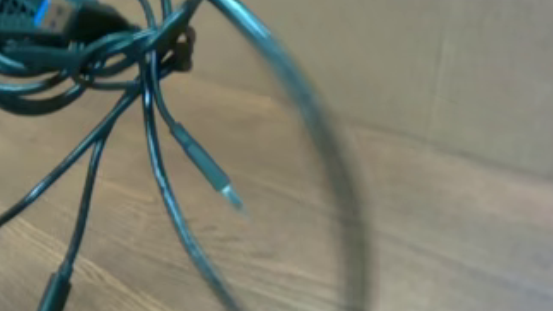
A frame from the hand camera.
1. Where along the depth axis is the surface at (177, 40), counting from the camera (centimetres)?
23.7
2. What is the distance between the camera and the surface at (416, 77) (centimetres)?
71.5
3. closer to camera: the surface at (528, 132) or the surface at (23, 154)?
surface at (528, 132)
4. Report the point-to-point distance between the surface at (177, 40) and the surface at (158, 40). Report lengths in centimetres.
0.8
